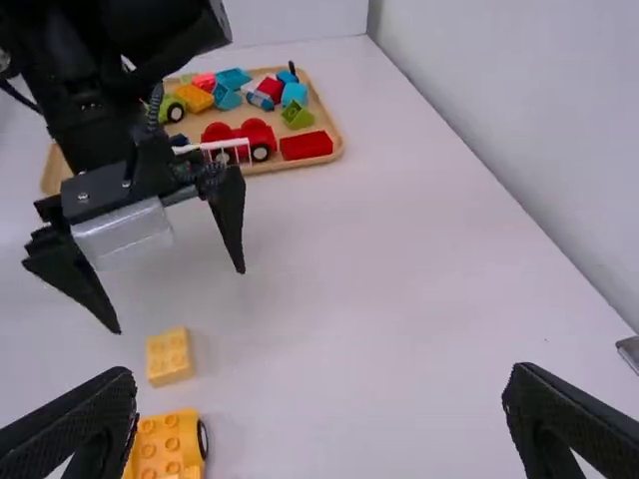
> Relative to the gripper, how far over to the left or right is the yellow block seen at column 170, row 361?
12.3cm left
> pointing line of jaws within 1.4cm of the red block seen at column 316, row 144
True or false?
false
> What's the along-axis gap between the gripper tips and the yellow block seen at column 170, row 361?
17.0cm
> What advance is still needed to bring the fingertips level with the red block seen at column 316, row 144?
44.5cm
